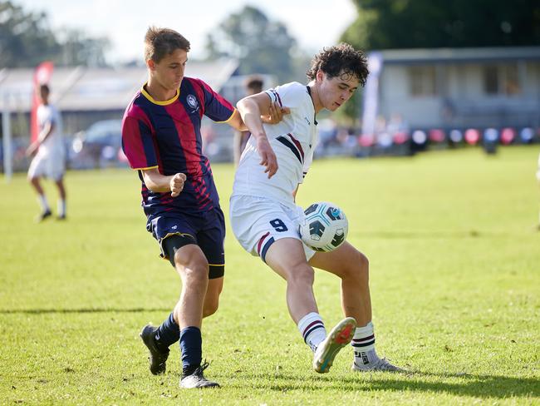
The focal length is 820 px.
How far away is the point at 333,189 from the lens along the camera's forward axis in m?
22.9

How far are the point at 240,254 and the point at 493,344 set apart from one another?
639 cm

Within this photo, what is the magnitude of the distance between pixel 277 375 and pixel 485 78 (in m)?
50.3

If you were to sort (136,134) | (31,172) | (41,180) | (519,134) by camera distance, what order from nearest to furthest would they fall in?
1. (136,134)
2. (31,172)
3. (41,180)
4. (519,134)

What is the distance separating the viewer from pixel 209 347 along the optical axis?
640 cm

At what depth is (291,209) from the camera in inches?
214

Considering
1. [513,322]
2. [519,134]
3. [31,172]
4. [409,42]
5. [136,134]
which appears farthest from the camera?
[409,42]

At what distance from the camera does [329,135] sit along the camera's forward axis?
48344mm

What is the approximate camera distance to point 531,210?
1602cm

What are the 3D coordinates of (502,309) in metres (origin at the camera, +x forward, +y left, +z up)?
(7.54, -2.14, -0.98)

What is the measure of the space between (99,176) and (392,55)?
83.6 ft

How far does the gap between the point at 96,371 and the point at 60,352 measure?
2.44 ft

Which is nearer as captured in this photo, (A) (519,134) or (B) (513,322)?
(B) (513,322)

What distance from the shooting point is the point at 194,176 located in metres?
5.53

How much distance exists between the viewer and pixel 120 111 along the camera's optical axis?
4334 cm

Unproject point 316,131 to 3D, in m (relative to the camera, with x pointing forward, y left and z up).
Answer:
(5.64, -0.32, 0.49)

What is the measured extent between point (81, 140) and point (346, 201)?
25.3 metres

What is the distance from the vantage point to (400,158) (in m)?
39.4

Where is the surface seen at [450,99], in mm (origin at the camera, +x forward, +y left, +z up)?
(51875, -11461, 6560)

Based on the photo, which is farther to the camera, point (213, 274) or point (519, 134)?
point (519, 134)

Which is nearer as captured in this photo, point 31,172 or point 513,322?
point 513,322

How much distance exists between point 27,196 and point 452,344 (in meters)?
19.6

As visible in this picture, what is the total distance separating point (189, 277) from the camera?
5148mm
